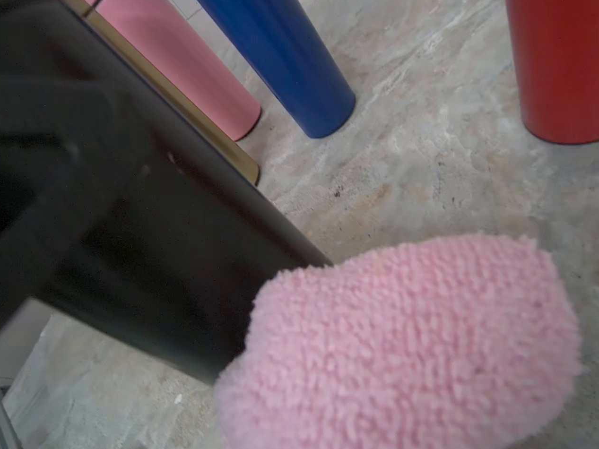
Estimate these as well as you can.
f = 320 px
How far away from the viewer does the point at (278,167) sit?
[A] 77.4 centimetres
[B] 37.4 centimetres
B

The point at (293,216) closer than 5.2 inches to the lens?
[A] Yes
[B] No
B

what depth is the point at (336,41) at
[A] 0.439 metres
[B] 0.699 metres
A

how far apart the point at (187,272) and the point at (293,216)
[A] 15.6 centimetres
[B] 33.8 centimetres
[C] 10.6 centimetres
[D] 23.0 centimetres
D

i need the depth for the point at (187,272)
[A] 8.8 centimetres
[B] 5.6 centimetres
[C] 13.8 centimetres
A

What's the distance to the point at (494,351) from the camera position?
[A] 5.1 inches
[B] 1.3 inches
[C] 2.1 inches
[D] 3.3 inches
C

